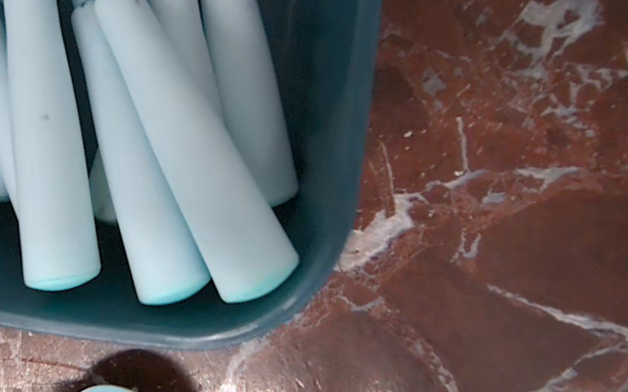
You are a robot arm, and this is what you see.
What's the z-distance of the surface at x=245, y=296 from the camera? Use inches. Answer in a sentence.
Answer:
The surface at x=245, y=296 lies at roughly 5.8 inches from the camera.
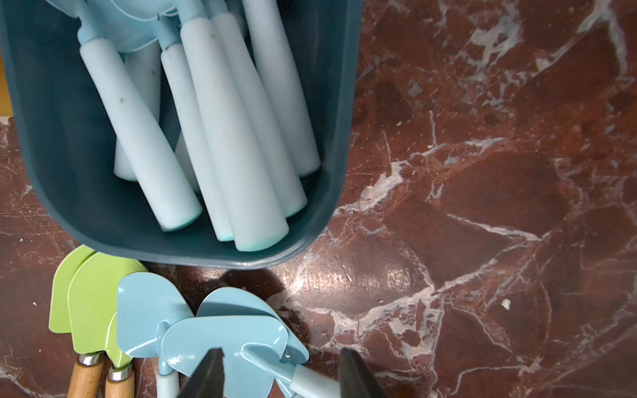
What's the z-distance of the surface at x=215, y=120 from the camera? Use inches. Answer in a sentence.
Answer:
The surface at x=215, y=120 lies at roughly 5.0 inches from the camera.
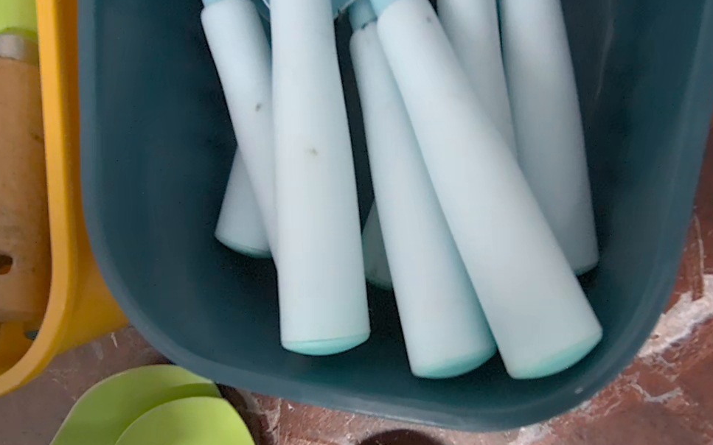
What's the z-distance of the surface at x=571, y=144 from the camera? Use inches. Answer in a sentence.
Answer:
The surface at x=571, y=144 lies at roughly 5.7 inches from the camera.
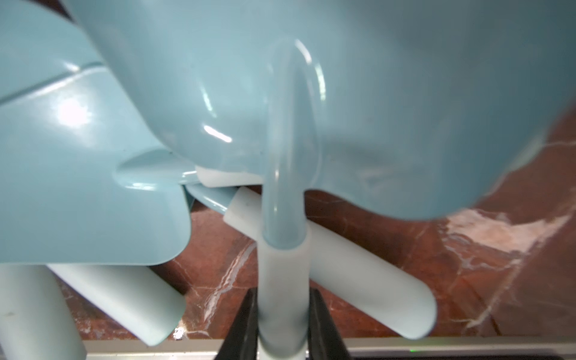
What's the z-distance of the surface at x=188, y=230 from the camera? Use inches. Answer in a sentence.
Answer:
The surface at x=188, y=230 lies at roughly 3.4 inches from the camera.
